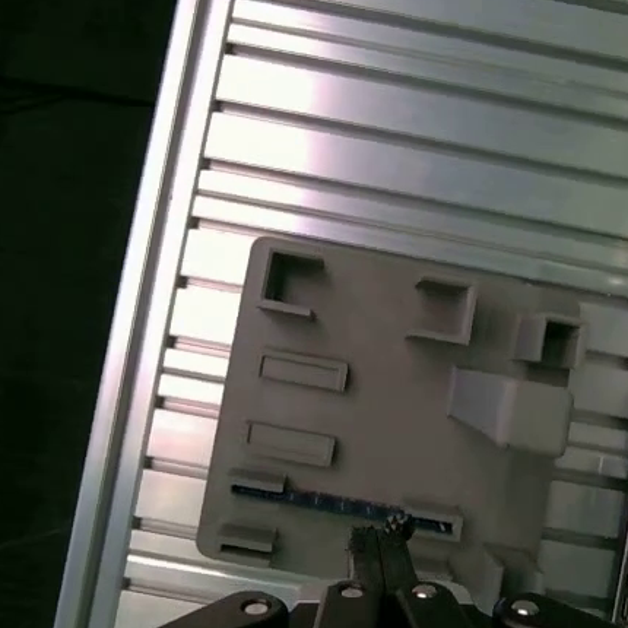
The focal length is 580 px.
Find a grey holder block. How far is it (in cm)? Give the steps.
Location: (522, 415)
Endpoints: (501, 446), (515, 379)
Size in the image = sqrt((515 - 501)^2 + (446 - 379)^2) = 68 px
Real size: about 2.8 cm
Distance from the camera = focal length * real size / size in the image = 580 * 2.8 / 68 = 23.9 cm
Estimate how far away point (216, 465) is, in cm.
36.7
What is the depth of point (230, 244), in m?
0.381
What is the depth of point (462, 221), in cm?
38.3
